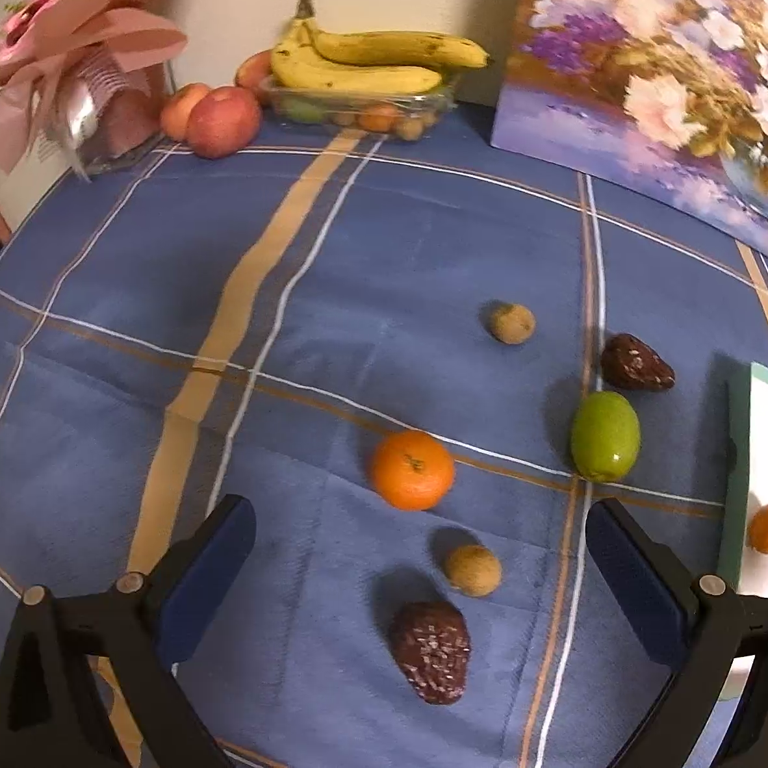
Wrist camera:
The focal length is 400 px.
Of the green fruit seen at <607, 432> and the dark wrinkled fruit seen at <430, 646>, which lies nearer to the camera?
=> The dark wrinkled fruit is nearer the lens.
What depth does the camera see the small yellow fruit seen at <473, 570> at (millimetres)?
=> It's about 165 millimetres away.
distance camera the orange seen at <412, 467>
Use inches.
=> It's 7 inches away.
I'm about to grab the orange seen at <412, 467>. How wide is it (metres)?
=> I'd put it at 0.04 metres.
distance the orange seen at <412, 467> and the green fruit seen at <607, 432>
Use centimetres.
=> It's about 10 centimetres.
